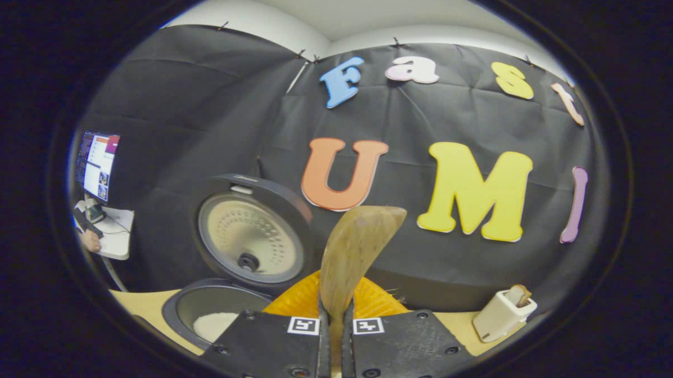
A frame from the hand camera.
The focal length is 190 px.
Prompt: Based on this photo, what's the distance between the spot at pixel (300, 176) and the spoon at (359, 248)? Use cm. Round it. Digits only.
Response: 65

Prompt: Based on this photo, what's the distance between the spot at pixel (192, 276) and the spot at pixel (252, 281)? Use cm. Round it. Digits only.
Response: 86

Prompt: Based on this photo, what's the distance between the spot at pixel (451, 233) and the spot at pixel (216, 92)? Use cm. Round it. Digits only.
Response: 134

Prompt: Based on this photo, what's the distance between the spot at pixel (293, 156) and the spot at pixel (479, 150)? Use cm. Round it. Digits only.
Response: 69

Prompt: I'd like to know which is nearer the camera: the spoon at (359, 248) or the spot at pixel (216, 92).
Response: spoon at (359, 248)

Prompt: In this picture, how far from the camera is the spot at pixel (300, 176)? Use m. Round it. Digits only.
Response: 0.71

